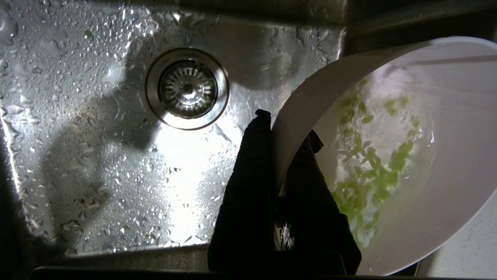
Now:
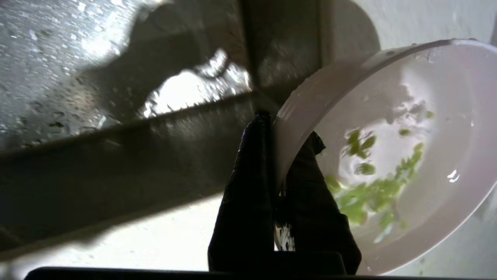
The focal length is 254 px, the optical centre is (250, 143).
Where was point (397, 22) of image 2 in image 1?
[473, 258]
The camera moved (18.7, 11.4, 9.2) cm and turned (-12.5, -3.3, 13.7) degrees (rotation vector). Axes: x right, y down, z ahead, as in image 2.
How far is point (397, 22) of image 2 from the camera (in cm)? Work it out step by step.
In image 1: (473, 258)
Lens distortion: small
With the camera's turn undone = (473, 258) rotated by (12.5, 3.3, -13.7) degrees = (503, 145)
Disparity in y = 145 - 22 = 123 px
Pixels from centre = 145 - 143 = 2 px
Depth = (focal length × move down - pixels from centre × move ahead) / disparity = (254 × 11.4 - 2 × 9.2) / 123 = (2895.6 - 18.4) / 123 = 2877.2 / 123 = 23.4 cm
